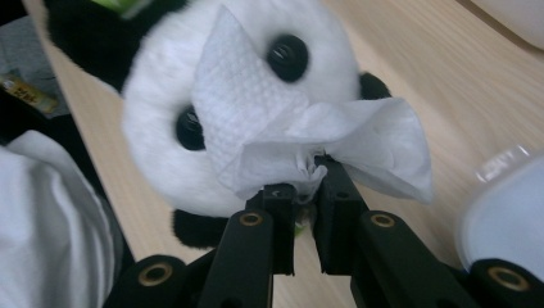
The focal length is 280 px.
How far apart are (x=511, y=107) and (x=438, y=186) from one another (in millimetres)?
81

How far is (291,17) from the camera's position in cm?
11.4

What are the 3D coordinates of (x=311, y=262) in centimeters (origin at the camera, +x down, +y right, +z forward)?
(7.1, 2.6, 18.4)

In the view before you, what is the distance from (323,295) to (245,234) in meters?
0.138

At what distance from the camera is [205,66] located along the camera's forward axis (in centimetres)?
9.4

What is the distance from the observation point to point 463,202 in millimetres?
182

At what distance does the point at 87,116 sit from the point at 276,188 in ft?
0.775

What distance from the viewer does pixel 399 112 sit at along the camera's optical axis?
96mm

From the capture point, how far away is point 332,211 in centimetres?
7.4

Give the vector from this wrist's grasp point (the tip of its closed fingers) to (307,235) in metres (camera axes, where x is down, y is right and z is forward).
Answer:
(0.047, 0.015, 0.077)

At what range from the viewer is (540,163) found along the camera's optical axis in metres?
0.138

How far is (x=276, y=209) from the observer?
7.8cm

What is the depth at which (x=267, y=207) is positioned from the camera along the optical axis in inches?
3.06

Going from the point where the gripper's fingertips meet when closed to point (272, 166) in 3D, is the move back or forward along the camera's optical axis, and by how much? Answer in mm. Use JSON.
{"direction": "back", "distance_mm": 23}

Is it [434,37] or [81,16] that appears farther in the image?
[434,37]

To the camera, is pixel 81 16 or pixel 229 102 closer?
pixel 229 102

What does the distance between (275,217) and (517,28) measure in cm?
24.4

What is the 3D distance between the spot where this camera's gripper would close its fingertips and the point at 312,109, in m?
0.031

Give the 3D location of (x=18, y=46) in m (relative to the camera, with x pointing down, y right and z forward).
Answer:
(-0.484, -1.133, 1.241)

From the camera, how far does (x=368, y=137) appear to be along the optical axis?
94 millimetres

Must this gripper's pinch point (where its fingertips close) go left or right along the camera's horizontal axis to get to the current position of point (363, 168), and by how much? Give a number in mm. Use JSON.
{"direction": "right", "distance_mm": 23}

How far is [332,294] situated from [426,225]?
0.076 metres

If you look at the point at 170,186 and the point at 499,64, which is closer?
the point at 170,186

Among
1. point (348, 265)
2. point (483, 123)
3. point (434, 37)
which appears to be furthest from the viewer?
point (434, 37)

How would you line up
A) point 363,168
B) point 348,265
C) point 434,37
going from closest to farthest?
1. point 348,265
2. point 363,168
3. point 434,37

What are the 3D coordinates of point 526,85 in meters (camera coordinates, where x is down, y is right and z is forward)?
(-0.051, 0.185, 0.201)

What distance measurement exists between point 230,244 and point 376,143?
0.202ft
